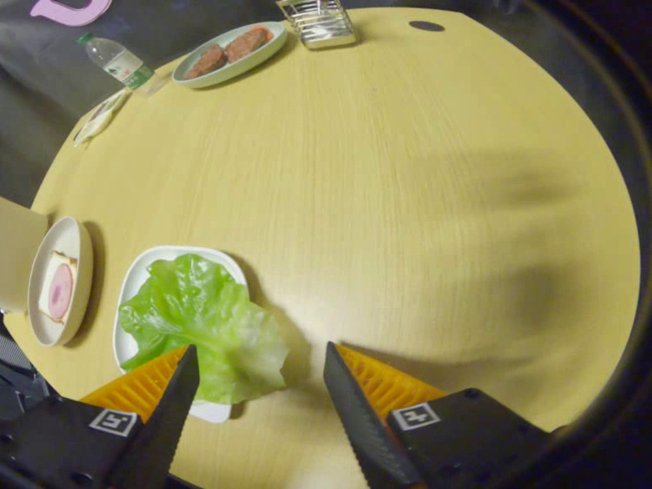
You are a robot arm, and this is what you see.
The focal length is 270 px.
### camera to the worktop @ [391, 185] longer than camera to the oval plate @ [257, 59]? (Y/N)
N

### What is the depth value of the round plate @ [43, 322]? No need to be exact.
23 centimetres

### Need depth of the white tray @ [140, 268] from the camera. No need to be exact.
21 centimetres

